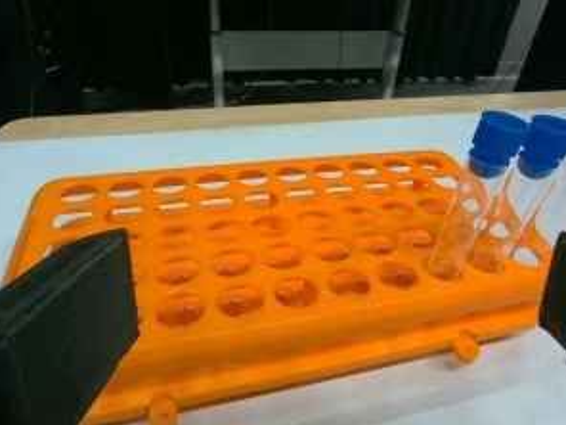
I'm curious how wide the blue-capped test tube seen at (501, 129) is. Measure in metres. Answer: Best guess: 0.014 metres.
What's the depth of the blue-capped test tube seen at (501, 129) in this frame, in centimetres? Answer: Looks like 13.7 centimetres.
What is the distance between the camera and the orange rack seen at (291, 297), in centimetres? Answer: 17.5 centimetres or so.
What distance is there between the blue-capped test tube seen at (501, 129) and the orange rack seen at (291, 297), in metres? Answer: The distance is about 0.101 metres.
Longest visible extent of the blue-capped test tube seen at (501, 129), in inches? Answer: It measures roughly 2.8 inches.
